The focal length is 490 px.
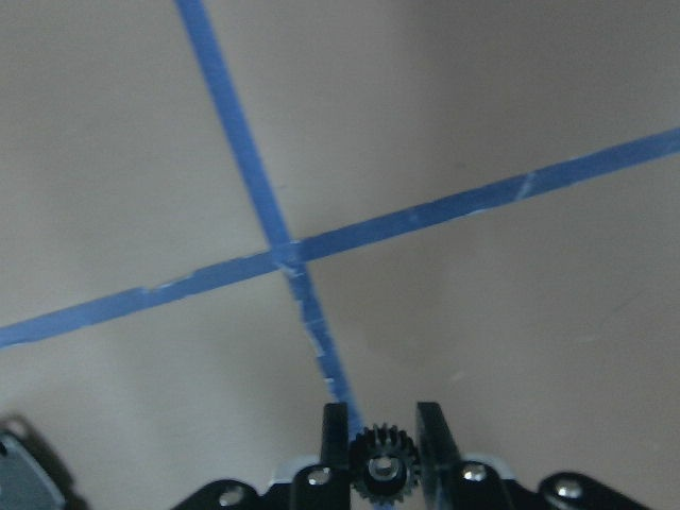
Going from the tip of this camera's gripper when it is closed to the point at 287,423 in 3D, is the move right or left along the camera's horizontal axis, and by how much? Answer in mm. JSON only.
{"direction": "left", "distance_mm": 38}

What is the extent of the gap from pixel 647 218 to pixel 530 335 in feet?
0.225

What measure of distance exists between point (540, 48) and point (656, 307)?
122 millimetres

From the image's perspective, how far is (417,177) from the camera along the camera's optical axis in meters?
0.202

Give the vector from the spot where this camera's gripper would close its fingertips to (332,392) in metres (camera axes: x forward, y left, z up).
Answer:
(0.063, 0.017, -0.004)

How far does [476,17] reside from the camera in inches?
7.42

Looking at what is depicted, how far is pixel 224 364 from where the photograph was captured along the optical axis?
22.0 cm

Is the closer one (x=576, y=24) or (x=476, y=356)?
(x=576, y=24)

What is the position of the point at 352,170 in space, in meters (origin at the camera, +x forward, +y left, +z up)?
(0.201, -0.004, 0.035)

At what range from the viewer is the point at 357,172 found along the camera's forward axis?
0.660 feet

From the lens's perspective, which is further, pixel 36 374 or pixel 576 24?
pixel 36 374

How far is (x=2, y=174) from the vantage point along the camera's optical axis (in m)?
0.201

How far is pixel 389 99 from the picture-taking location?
0.640 feet

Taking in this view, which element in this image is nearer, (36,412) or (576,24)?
(576,24)

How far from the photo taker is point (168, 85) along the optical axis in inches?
7.63

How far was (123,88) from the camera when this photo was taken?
0.194 metres

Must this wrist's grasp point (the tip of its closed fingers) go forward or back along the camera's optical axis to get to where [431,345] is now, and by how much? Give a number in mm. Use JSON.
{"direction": "forward", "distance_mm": 58}

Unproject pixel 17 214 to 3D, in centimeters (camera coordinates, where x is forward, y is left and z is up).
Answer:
(20.5, 13.6, 1.8)

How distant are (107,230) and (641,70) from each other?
22.5 cm

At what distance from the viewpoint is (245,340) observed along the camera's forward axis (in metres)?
0.217

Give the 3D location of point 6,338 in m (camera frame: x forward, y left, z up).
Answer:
(0.217, 0.149, -0.036)

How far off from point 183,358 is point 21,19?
0.150 metres

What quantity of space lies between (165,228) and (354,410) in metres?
0.116

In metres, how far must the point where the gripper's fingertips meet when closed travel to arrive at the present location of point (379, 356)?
0.061

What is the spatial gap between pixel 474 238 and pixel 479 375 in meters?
0.063
